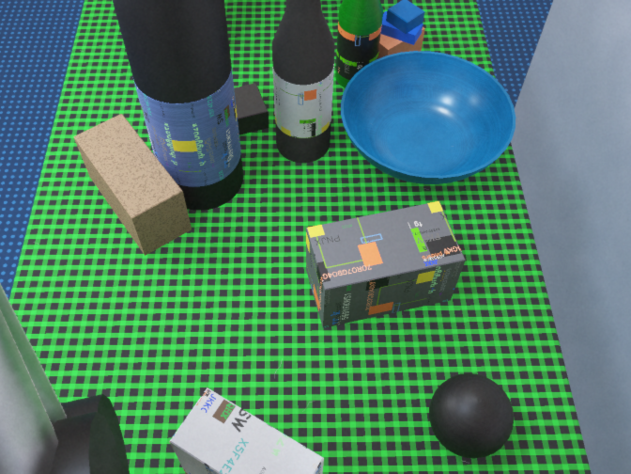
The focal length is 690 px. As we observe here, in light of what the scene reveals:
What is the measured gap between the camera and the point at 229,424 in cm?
41.5

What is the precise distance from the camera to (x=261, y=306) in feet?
2.145

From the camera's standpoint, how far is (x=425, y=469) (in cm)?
57.2

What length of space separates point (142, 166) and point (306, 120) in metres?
0.170

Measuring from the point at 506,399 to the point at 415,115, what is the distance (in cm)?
36.0

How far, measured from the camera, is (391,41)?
2.625 ft

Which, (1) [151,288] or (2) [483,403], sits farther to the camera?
(1) [151,288]

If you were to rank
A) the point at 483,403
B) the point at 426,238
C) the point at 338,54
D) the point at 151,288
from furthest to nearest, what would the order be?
1. the point at 338,54
2. the point at 151,288
3. the point at 426,238
4. the point at 483,403

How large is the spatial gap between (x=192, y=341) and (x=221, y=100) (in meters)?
0.221

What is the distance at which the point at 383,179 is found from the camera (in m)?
0.742

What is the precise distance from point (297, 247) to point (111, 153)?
0.674 ft

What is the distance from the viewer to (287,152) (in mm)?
746

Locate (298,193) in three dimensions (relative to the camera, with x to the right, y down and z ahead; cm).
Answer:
(-1.8, -4.6, 72.9)

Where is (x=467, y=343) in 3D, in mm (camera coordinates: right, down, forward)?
(139, 98, 636)

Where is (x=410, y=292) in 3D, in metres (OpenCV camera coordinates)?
(0.086, 0.050, 0.625)

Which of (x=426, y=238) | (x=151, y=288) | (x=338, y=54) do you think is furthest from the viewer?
(x=338, y=54)

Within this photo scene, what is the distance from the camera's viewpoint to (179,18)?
520 millimetres

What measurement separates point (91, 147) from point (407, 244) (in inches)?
12.78

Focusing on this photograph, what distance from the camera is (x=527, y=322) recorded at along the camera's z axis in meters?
0.650

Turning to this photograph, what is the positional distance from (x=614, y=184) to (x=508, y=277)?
397mm

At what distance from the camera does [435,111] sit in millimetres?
790
